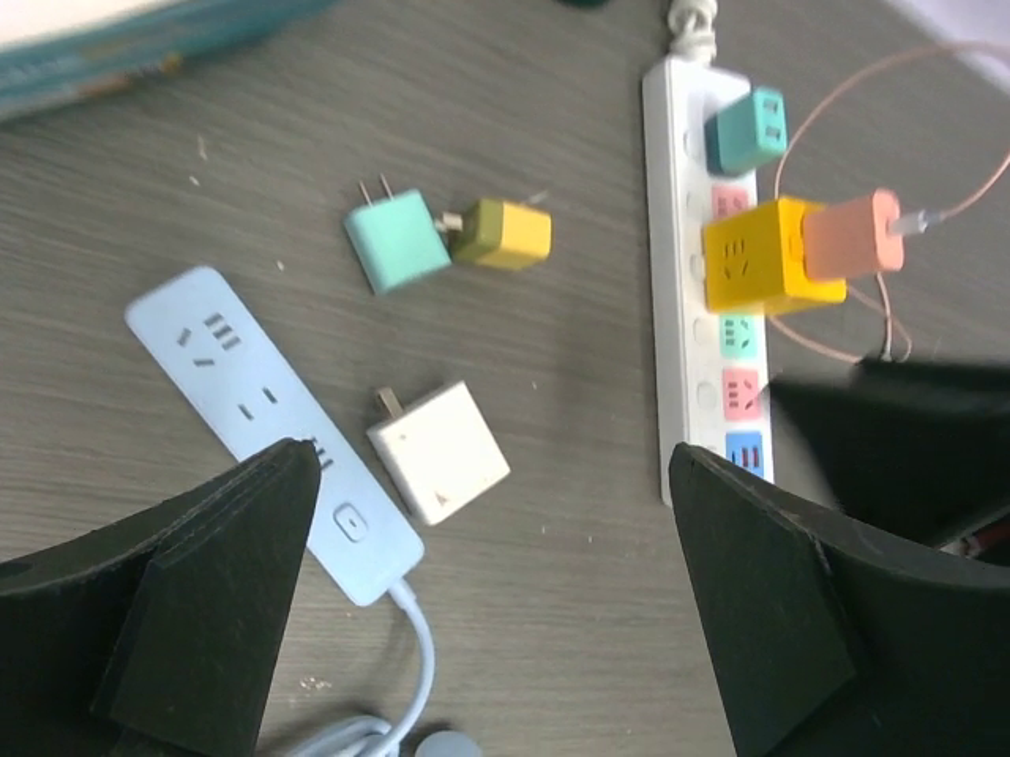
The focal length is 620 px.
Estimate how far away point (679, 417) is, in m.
0.39
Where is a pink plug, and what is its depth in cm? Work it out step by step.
Position in the image: (849, 240)
Edges: (849, 201), (856, 277)
Apparent size = sqrt((856 - 849)**2 + (277 - 201)**2) = 76 px
Physical size ~ 4.1 cm
Distance from the camera = focal length * physical size / apparent size = 620 * 4.1 / 76 = 33.4 cm
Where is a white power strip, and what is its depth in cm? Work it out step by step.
Position in the image: (194, 324)
Edges: (163, 286), (397, 579)
Apparent size = sqrt((397 - 163)**2 + (579 - 286)**2) = 375 px
Physical size ~ 17.1 cm
Distance from the camera = focal length * physical size / apparent size = 620 * 17.1 / 375 = 28.3 cm
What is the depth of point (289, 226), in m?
0.32
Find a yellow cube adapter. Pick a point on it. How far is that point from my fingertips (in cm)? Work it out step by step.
Where the fingertips would meet: at (492, 458), depth ~ 14.9 cm
Yellow cube adapter: at (502, 235), depth ~ 32.5 cm
Ahead = object depth - fingertip depth = 32.5 - 14.9 = 17.6 cm
Right of the fingertips ~ 0.1 cm
Down from the fingertips ~ -9.5 cm
Distance = sqrt(ahead**2 + right**2 + down**2) = sqrt(17.6**2 + 0.1**2 + (-9.5)**2) = 20.0 cm
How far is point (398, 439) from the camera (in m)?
0.30
